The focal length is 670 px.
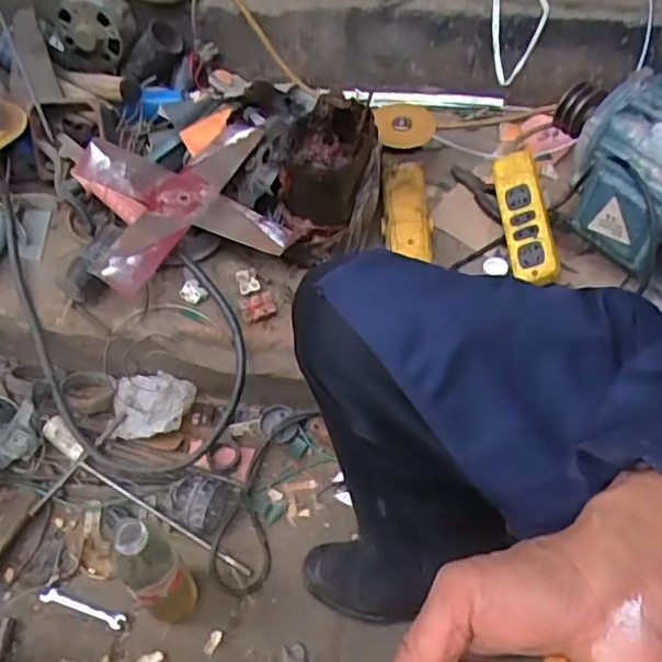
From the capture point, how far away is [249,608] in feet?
2.744

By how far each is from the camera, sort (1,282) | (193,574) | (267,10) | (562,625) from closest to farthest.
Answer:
(562,625), (193,574), (1,282), (267,10)

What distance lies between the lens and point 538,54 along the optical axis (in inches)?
41.04

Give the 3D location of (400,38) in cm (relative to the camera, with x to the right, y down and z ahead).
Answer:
(11.7, -49.2, 113.4)

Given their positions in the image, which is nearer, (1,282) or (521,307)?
(521,307)

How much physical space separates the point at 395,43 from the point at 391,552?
0.843m

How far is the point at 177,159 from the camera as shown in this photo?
1.033 meters

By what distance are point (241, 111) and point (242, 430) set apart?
548 millimetres

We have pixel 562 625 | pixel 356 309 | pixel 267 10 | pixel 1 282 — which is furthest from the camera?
pixel 267 10

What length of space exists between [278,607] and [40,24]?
108.1 cm

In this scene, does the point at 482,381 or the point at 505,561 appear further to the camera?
the point at 482,381

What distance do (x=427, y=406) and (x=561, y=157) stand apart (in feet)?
2.218

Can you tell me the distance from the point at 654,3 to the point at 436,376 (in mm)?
793

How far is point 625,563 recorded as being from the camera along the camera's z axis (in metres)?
0.285

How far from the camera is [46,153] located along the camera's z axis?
3.431ft

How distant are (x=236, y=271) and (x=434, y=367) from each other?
1.799 ft

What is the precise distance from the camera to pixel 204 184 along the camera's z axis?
962 millimetres

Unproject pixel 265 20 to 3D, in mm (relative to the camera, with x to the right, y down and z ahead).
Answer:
(-115, -547, 1185)

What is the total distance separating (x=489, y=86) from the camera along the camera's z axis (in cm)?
115.9

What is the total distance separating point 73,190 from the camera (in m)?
0.977

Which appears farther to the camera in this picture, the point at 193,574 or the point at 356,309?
the point at 193,574

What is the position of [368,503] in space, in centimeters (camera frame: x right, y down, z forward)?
(3.9, 17.9, 69.7)

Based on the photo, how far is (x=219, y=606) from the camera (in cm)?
83.9
